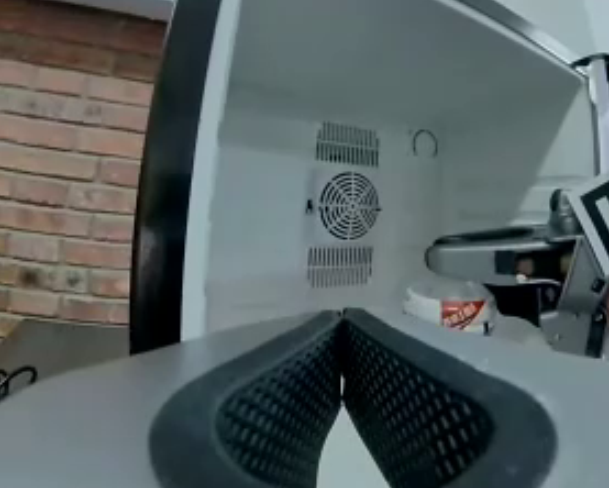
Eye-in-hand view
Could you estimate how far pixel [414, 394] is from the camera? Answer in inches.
3.4 inches
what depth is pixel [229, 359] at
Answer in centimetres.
9.2 centimetres
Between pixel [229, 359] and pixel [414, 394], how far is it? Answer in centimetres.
4.9 centimetres
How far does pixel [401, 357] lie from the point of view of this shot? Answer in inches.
3.5 inches
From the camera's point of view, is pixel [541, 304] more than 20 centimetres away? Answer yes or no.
Yes
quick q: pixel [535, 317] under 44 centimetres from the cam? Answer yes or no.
Yes
